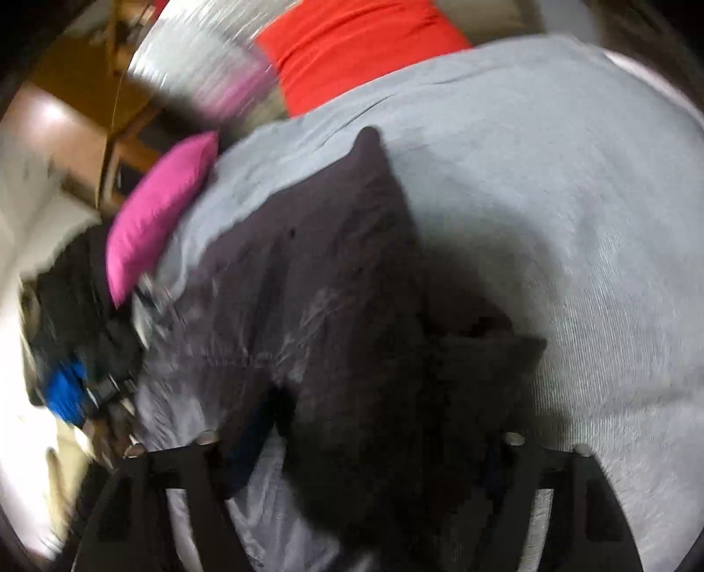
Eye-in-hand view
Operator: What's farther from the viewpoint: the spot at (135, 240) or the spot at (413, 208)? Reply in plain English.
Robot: It's the spot at (135, 240).
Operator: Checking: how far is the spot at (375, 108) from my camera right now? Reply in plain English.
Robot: Roughly 27.1 centimeters.
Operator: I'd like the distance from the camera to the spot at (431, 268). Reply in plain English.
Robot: Close to 14.9 centimeters.
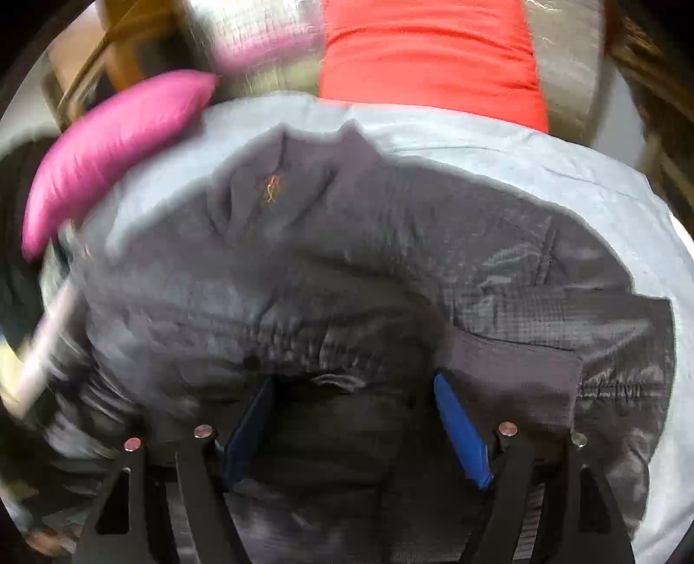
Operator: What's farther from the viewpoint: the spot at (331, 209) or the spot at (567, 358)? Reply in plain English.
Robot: It's the spot at (331, 209).
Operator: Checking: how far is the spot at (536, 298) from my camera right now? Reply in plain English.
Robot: Roughly 12.1 centimeters.
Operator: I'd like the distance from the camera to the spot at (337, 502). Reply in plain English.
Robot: Close to 8.3 centimeters.
